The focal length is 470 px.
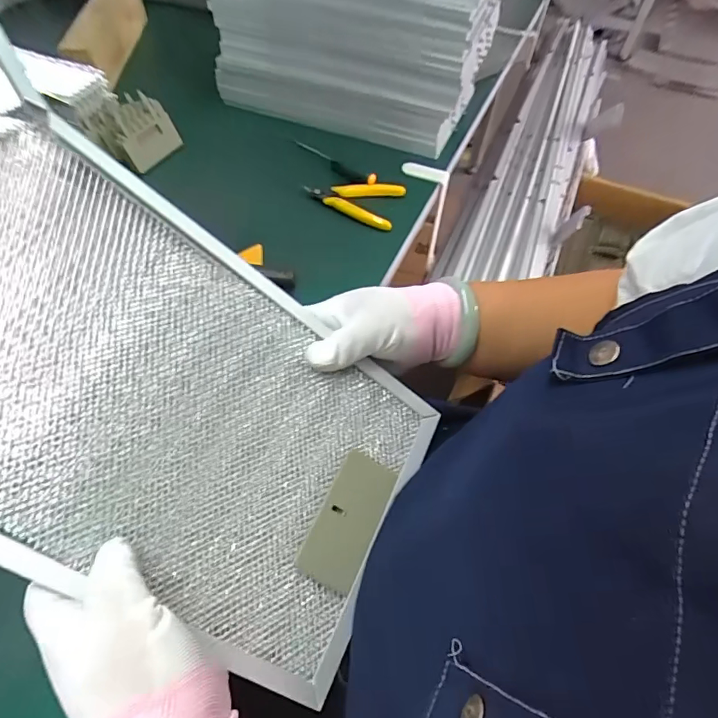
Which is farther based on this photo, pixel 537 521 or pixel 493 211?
pixel 493 211

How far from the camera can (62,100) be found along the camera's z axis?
592mm

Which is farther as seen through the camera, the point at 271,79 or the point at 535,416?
the point at 271,79

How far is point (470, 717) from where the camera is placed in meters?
0.164

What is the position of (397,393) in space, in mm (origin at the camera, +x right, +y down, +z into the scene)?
(27, 28, 347)

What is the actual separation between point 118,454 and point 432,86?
0.565 m

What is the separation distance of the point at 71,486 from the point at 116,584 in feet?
0.266

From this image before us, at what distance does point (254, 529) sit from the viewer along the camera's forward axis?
274mm

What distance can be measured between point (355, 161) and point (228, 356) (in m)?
0.449

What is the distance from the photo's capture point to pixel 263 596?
0.261 meters

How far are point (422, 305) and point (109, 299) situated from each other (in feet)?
0.688

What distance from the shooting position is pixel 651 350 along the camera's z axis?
22.2 cm

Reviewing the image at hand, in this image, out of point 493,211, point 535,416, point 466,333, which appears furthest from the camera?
point 493,211

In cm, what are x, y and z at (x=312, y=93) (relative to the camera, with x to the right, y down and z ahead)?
(-6.3, -34.5, 65.5)

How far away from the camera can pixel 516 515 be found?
21.0cm

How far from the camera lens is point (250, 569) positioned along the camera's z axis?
264mm

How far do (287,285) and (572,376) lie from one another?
33.5 cm

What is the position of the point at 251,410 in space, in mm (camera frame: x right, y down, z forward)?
(-71, 35, 304)

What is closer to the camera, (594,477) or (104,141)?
(594,477)

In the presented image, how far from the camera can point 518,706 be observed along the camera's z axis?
153 millimetres

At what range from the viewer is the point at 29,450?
262 millimetres

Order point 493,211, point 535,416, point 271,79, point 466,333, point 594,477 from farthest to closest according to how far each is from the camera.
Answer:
point 493,211 → point 271,79 → point 466,333 → point 535,416 → point 594,477

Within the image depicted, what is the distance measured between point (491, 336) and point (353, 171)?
1.121 feet
